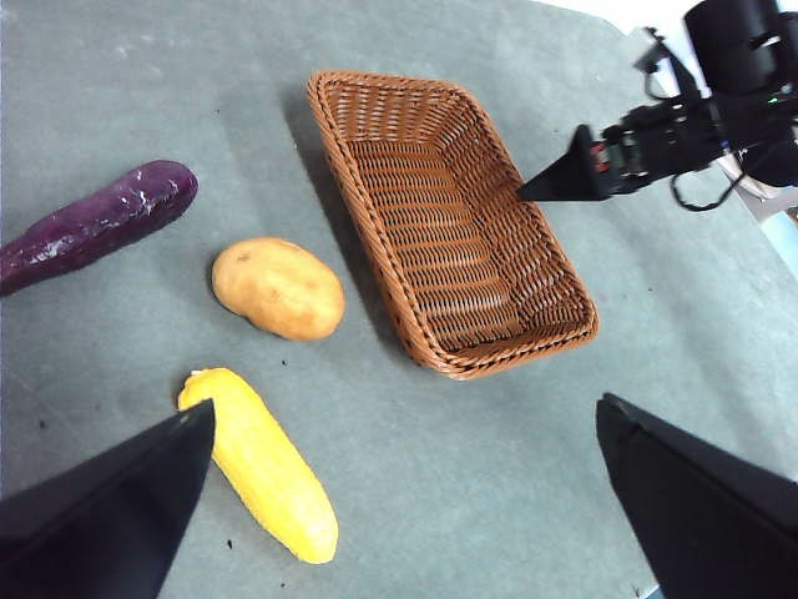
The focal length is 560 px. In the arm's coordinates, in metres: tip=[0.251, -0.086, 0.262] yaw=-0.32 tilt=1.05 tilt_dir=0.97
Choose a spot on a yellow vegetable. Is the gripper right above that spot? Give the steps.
Yellow vegetable: at (278, 487)
Spot straight below the gripper: (213, 592)
Offset right in the image ≈ 0.020 m
Offset up in the image ≈ 0.049 m
Image right, in the arm's axes = (cos(yaw), sin(yaw)) = (cos(-0.32), sin(-0.32)) = (0.949, -0.315)
Image up, in the arm's axes = (-sin(yaw), cos(yaw)) = (0.315, 0.949)
Move = offset right × image right + offset up × image up = 0.020 × (0.949, -0.315) + 0.049 × (0.315, 0.949) = (0.034, 0.040) m
Goal = tip + move = (0.251, -0.086) + (0.034, 0.040) = (0.285, -0.046) m
Length of the move = √(0.034² + 0.040²) = 0.052 m
Lined up (within 0.02 m)? 0.052 ≥ 0.02, so no
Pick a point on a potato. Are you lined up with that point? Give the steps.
Potato: at (269, 281)
Spot straight below the gripper: (213, 592)
Offset right in the image ≈ -0.009 m, after correcting for the viewing angle (in raw pixels, the point is right of the landing spot)
Offset up in the image ≈ 0.175 m
Image right, in the arm's axes = (cos(yaw), sin(yaw)) = (cos(-0.32), sin(-0.32)) = (0.949, -0.315)
Image up, in the arm's axes = (-sin(yaw), cos(yaw)) = (0.315, 0.949)
Move = offset right × image right + offset up × image up = -0.009 × (0.949, -0.315) + 0.175 × (0.315, 0.949) = (0.047, 0.169) m
Goal = tip + move = (0.251, -0.086) + (0.047, 0.169) = (0.298, 0.083) m
Length of the move = √(0.047² + 0.169²) = 0.175 m
Lined up (within 0.02 m)? 0.175 ≥ 0.02, so no
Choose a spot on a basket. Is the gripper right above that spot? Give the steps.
Basket: at (486, 296)
Spot straight below the gripper: (213, 592)
Offset right in the image ≈ 0.199 m
Offset up in the image ≈ 0.259 m
Image right, in the arm's axes = (cos(yaw), sin(yaw)) = (cos(-0.32), sin(-0.32)) = (0.949, -0.315)
Image up, in the arm's axes = (-sin(yaw), cos(yaw)) = (0.315, 0.949)
Move = offset right × image right + offset up × image up = 0.199 × (0.949, -0.315) + 0.259 × (0.315, 0.949) = (0.270, 0.183) m
Goal = tip + move = (0.251, -0.086) + (0.270, 0.183) = (0.521, 0.097) m
Length of the move = √(0.270² + 0.183²) = 0.326 m
Lined up (within 0.02 m)? 0.326 ≥ 0.02, so no
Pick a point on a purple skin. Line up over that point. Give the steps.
Purple skin: at (156, 192)
Spot straight below the gripper: (213, 592)
Offset right in the image ≈ -0.090 m
Offset up in the image ≈ 0.230 m
Image right, in the arm's axes = (cos(yaw), sin(yaw)) = (cos(-0.32), sin(-0.32)) = (0.949, -0.315)
Image up, in the arm's axes = (-sin(yaw), cos(yaw)) = (0.315, 0.949)
Move = offset right × image right + offset up × image up = -0.090 × (0.949, -0.315) + 0.230 × (0.315, 0.949) = (-0.013, 0.247) m
Goal = tip + move = (0.251, -0.086) + (-0.013, 0.247) = (0.238, 0.161) m
Length of the move = √((-0.013)² + 0.247²) = 0.247 m
Lined up already (within 0.02 m)? 0.247 ≥ 0.02, so no
